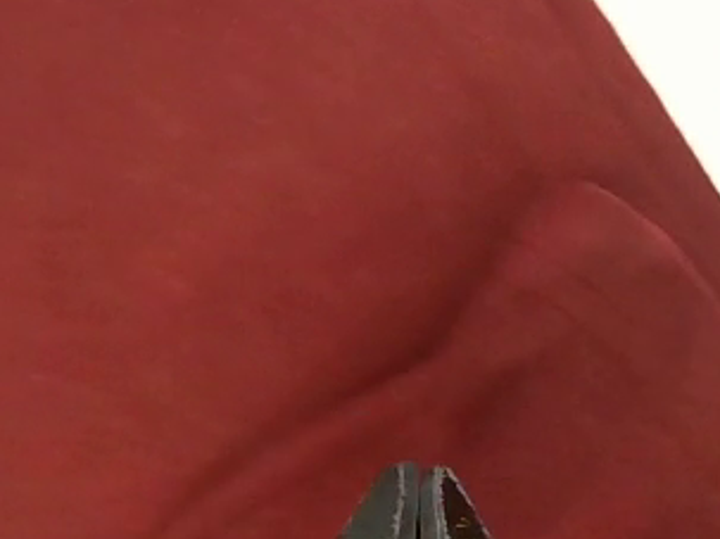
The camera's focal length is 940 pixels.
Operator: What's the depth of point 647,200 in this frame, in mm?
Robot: The camera is 164 millimeters from point 647,200.
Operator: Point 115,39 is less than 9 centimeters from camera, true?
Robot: no
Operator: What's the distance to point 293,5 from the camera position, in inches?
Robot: 6.6 inches or so.
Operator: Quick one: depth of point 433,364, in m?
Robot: 0.160 meters.
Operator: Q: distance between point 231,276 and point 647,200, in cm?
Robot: The distance is about 7.6 centimeters.
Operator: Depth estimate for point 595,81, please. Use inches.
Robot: Estimated at 6.4 inches.
